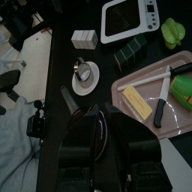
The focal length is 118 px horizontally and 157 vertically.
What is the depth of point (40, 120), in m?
0.38
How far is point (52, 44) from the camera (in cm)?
53.3
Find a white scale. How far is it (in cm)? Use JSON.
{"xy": [129, 19], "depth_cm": 38.1}
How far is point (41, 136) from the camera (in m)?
0.37
